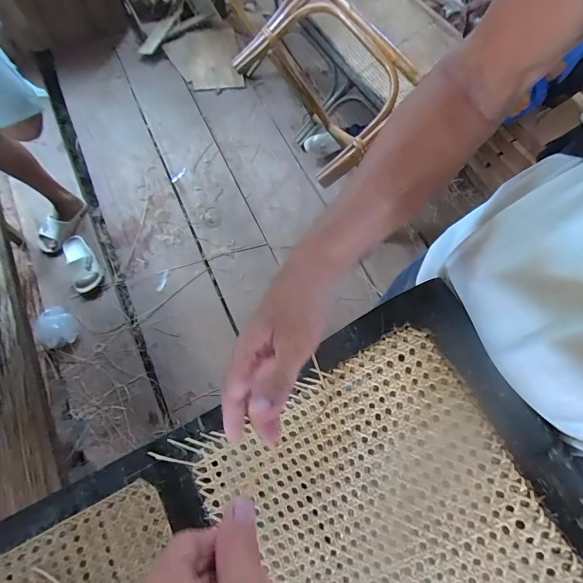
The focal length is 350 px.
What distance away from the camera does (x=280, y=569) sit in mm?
357

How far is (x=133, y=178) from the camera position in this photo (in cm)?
144.7

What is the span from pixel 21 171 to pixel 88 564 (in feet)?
4.07

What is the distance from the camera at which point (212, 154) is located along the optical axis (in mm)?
1515

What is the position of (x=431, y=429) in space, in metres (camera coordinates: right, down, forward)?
(0.132, 0.130, 0.329)

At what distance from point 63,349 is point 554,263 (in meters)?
1.33

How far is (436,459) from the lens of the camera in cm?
32.5

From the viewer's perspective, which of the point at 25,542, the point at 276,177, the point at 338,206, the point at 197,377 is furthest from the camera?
the point at 276,177

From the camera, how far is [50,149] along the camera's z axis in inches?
56.70

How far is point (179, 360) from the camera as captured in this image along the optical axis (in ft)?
3.92

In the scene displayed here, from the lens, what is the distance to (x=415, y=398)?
336 millimetres

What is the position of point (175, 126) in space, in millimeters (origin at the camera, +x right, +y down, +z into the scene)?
(-524, -744, 1573)

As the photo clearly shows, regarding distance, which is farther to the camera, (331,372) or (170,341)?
(170,341)

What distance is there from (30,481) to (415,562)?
105.6 cm

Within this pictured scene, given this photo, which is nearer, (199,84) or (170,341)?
(170,341)

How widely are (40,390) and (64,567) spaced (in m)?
0.92

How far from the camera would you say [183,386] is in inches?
45.70

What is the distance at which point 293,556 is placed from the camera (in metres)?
0.36

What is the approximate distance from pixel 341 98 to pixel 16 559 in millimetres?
1577

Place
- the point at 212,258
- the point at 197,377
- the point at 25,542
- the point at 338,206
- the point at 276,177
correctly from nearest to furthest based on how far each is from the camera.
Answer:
the point at 338,206 < the point at 25,542 < the point at 197,377 < the point at 212,258 < the point at 276,177

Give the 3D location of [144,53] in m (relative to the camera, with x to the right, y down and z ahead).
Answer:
(-0.713, -1.154, 1.689)

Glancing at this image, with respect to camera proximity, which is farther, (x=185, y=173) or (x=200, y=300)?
(x=185, y=173)

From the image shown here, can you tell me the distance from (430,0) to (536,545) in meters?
1.93
